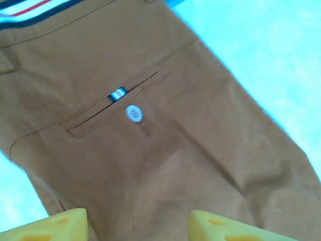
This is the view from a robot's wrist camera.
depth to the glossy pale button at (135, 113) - 0.23 m
